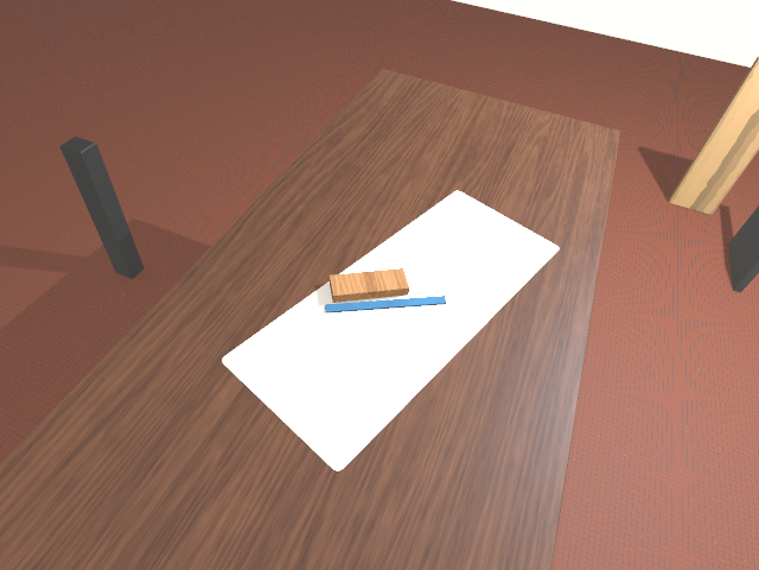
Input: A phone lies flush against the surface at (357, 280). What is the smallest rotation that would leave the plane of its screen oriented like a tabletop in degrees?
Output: 0 deg
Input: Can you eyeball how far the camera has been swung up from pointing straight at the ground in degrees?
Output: 43 deg
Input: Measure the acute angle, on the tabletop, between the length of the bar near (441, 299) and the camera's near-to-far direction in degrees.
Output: 76 deg
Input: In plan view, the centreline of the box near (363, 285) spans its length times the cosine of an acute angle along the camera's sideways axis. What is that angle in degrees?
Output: 12 deg
